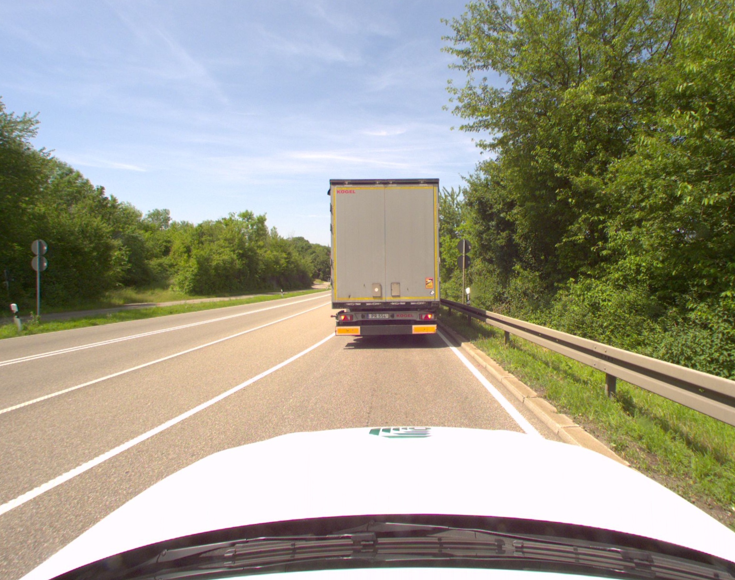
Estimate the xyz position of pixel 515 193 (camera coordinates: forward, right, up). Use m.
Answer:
(11.86, 4.80, 3.07)

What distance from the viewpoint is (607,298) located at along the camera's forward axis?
8.06 metres

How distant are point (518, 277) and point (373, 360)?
10.3m

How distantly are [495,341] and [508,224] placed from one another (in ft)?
26.4

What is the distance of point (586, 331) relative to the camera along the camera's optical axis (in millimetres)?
8747

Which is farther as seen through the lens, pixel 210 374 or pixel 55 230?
pixel 55 230

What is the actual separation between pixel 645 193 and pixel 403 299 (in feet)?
16.6

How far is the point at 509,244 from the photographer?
616 inches

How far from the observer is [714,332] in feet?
16.8

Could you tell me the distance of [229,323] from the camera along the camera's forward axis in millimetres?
16021

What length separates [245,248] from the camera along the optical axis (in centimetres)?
5768

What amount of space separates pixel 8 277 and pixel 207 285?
24.3 meters

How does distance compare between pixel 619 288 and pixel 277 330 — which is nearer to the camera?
pixel 619 288

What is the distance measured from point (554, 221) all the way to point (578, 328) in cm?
474

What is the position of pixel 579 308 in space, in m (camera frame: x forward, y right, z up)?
(9.06, 5.25, -0.46)

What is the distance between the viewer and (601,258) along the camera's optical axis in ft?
33.3

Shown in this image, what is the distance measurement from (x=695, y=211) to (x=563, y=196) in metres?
5.38

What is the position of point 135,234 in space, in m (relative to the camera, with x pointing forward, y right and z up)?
(46.48, -26.85, 6.45)

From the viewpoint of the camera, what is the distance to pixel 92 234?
28070 mm

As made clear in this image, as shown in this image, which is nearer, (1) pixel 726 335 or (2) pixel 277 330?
(1) pixel 726 335

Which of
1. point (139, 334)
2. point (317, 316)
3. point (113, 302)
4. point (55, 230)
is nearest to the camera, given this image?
point (139, 334)

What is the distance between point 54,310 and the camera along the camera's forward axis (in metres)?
24.0

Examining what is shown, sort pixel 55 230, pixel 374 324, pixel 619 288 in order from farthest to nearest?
1. pixel 55 230
2. pixel 374 324
3. pixel 619 288
